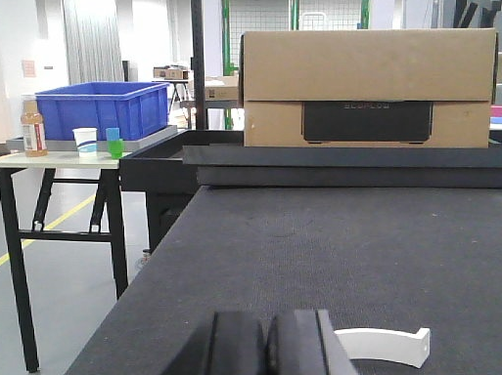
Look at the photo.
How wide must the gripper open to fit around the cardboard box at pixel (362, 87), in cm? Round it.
22 cm
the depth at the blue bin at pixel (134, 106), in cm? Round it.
159 cm
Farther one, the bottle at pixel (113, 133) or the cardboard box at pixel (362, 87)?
the bottle
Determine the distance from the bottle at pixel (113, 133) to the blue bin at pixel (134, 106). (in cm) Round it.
19 cm
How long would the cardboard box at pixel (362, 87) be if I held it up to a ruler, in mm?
477 mm
